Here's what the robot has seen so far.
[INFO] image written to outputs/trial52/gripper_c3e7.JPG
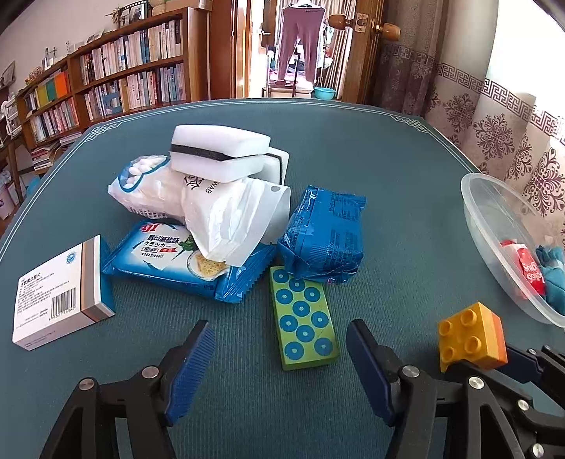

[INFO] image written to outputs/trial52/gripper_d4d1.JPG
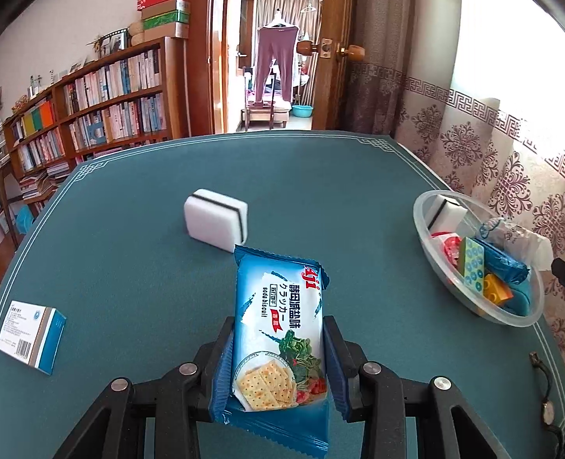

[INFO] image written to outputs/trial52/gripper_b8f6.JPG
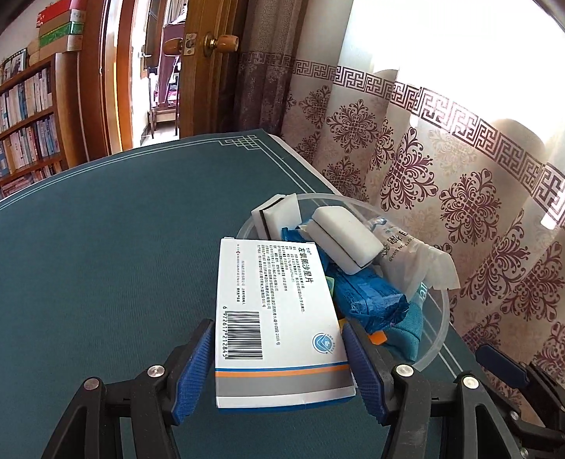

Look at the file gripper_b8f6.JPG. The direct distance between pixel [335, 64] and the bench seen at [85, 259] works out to 746 millimetres.
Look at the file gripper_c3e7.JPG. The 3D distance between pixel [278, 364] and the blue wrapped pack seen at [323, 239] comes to 75 millimetres.
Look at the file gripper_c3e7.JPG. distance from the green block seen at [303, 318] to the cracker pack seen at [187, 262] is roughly 74 millimetres
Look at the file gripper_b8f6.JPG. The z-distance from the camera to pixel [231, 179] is 355 millimetres.
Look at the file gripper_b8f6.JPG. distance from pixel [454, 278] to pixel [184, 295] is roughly 239 millimetres
